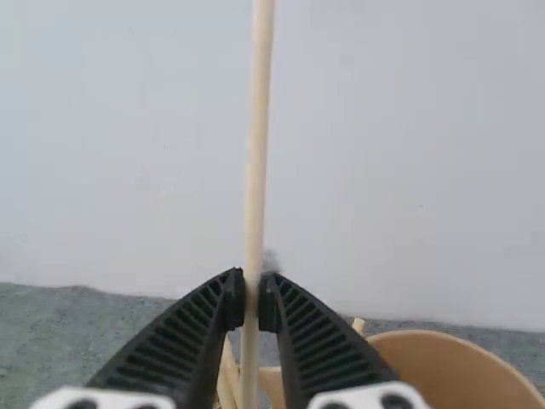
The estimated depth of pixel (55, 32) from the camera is 33.9 centimeters.
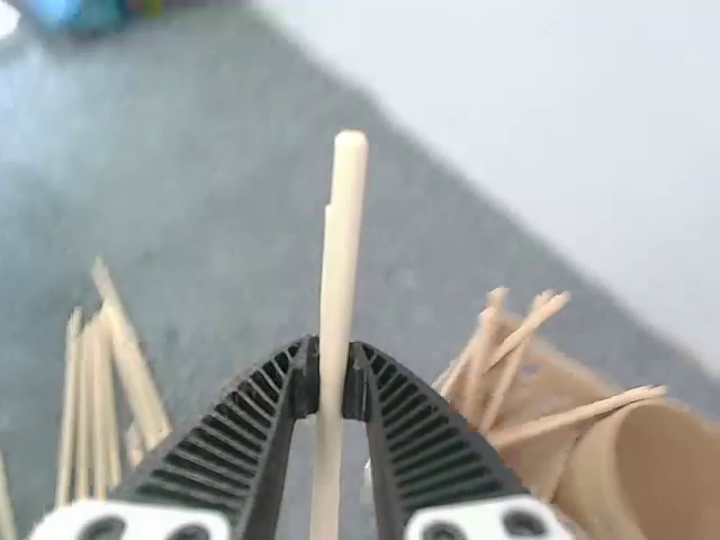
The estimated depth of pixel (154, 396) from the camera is 36.4 centimeters.
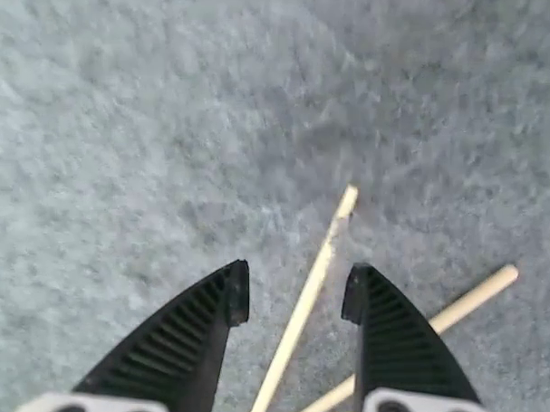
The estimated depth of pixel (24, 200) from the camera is 16.2 centimeters.
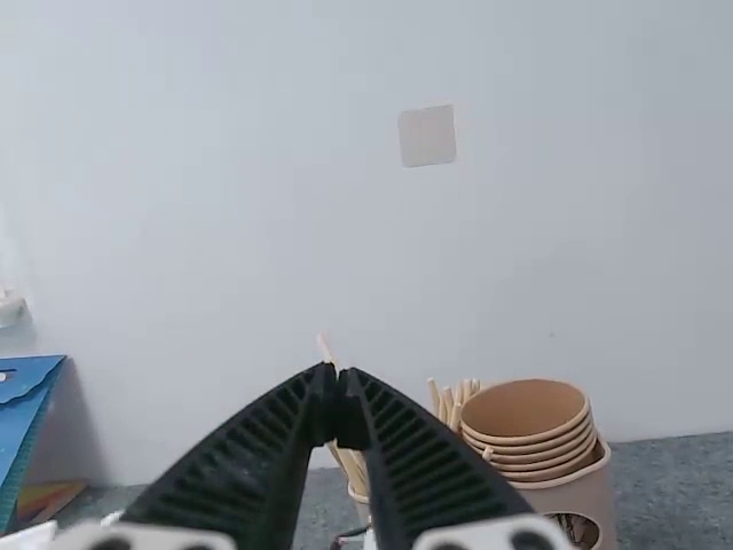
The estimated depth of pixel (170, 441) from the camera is 65.8 centimeters.
